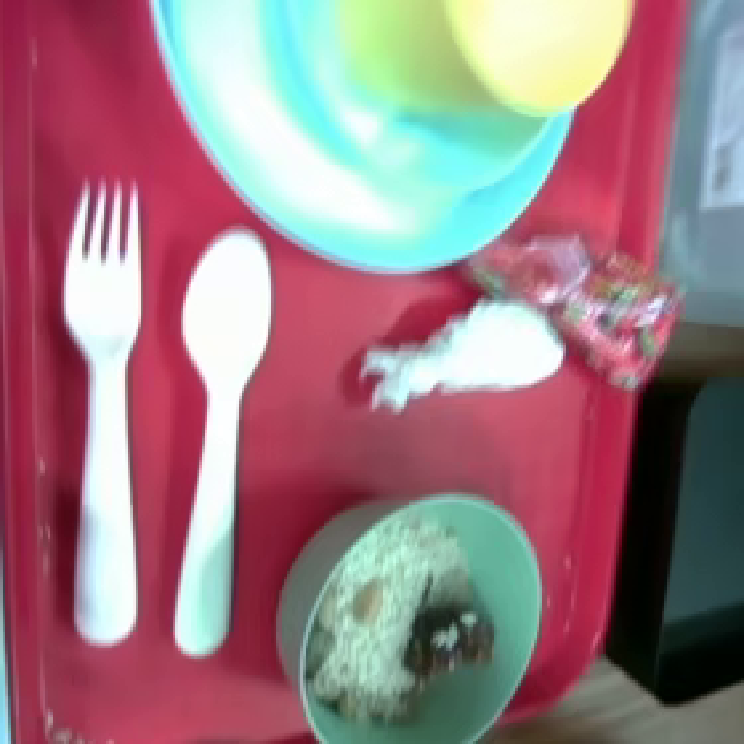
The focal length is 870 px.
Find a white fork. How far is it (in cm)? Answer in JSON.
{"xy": [104, 264], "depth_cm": 29.0}
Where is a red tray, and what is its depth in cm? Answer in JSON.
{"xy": [123, 708], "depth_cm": 33.1}
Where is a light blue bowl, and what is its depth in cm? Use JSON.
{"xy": [383, 229], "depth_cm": 34.1}
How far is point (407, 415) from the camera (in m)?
0.376
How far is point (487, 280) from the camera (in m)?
0.373
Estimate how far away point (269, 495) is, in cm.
34.7
